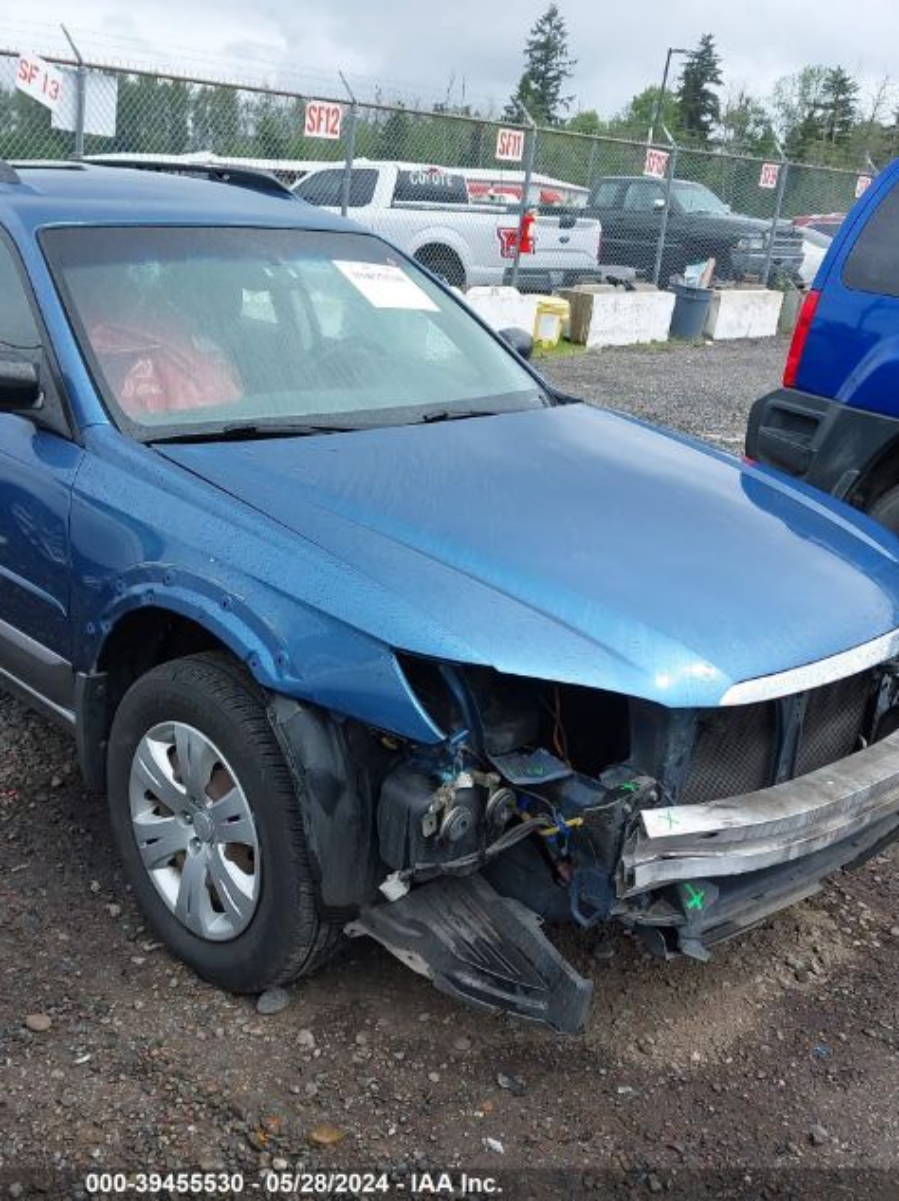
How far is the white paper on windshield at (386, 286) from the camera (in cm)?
404.7
